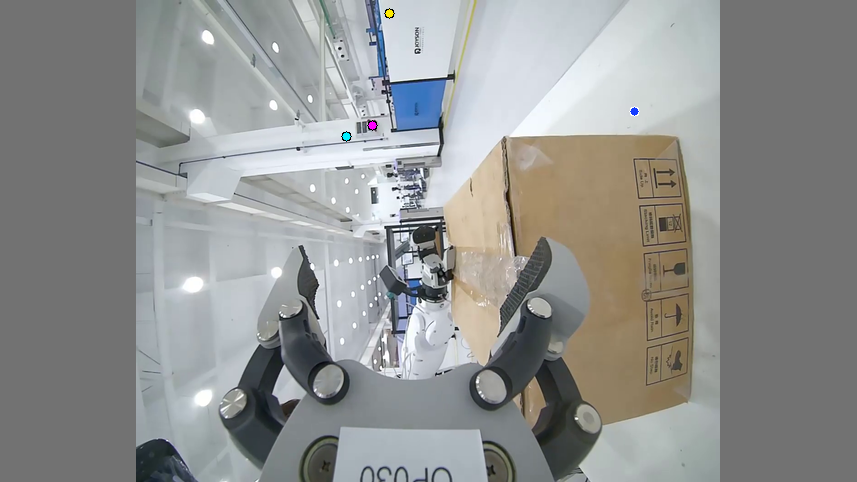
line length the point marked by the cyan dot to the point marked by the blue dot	14.8ft
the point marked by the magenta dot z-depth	13.7ft
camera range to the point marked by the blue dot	0.6ft
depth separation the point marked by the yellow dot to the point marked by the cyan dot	5.3ft
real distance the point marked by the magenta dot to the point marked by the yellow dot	6.2ft
